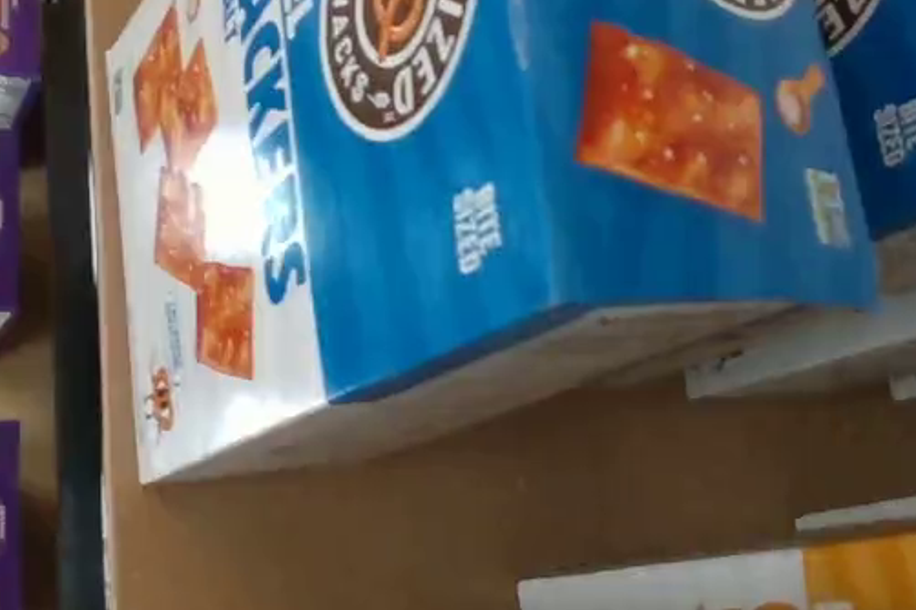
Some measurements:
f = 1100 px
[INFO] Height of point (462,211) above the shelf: 19 cm
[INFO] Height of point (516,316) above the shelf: 20 cm
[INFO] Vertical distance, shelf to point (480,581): 0 cm
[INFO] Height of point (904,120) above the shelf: 19 cm
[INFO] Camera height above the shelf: 33 cm
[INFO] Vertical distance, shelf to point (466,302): 19 cm
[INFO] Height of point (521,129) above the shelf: 21 cm
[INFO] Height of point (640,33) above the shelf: 22 cm
